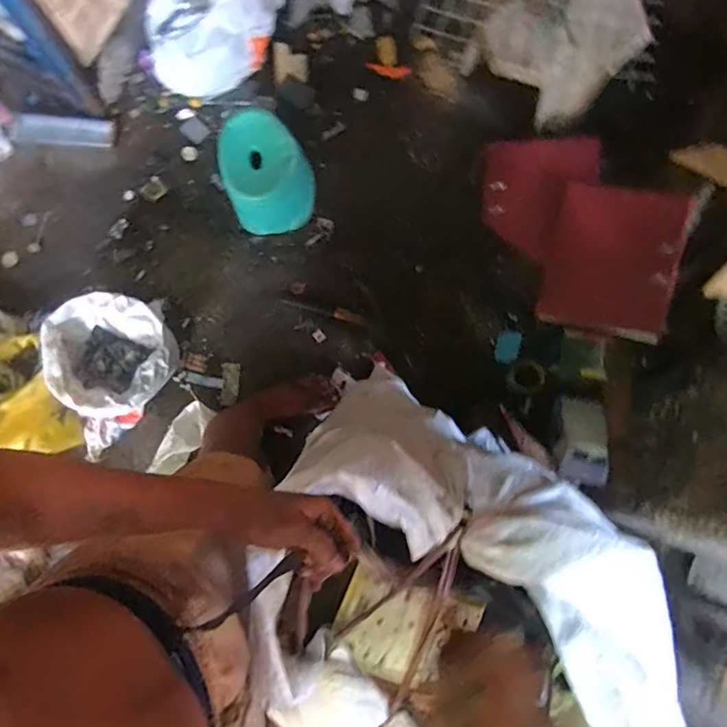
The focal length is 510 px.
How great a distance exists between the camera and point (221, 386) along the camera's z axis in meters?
1.383

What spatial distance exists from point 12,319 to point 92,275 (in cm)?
22.9

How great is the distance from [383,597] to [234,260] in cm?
106.9

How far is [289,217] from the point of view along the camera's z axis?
4.649ft

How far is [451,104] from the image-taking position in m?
1.441

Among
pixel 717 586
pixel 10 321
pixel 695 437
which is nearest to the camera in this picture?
pixel 695 437

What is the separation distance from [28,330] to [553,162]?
1426 mm

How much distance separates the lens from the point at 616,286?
48.06 inches

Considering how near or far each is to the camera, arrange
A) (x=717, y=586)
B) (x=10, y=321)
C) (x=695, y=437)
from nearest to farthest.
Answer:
(x=695, y=437)
(x=717, y=586)
(x=10, y=321)

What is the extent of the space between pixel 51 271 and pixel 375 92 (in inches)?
41.56

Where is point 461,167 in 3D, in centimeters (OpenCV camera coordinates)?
(27.2, -54.7, 142.2)

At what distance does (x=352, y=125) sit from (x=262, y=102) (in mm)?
270

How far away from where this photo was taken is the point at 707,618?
119.8 centimetres

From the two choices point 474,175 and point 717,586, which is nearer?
point 717,586

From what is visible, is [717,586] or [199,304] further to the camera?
[199,304]

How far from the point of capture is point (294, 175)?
4.330ft

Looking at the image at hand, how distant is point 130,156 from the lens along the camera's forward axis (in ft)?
4.844

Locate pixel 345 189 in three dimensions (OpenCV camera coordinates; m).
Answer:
(-0.053, -0.508, 1.494)

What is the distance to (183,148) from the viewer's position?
1.474 metres

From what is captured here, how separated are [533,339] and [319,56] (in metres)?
1.017

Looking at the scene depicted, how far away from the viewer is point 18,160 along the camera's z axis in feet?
4.679

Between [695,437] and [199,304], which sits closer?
[695,437]

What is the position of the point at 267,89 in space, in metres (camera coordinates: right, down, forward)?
(-0.278, -0.797, 1.487)
